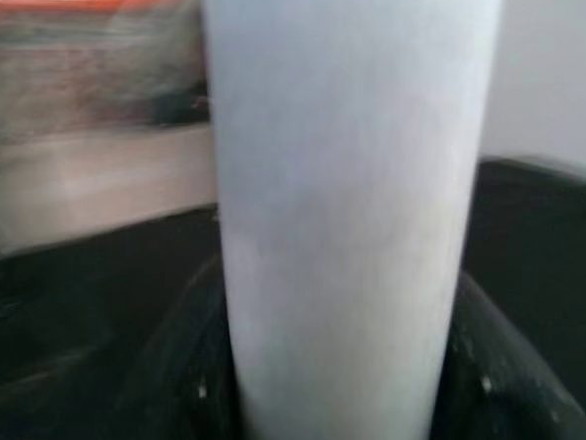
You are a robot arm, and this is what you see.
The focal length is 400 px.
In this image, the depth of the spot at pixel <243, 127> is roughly 5.6 cm.
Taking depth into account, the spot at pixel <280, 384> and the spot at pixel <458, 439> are 2.9 cm apart.
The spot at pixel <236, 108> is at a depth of 5.6 cm.
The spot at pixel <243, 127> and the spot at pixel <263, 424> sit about 4.6 cm from each other.
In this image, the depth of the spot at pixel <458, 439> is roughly 6.2 cm.
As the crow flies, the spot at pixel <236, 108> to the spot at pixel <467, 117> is 3.2 cm.
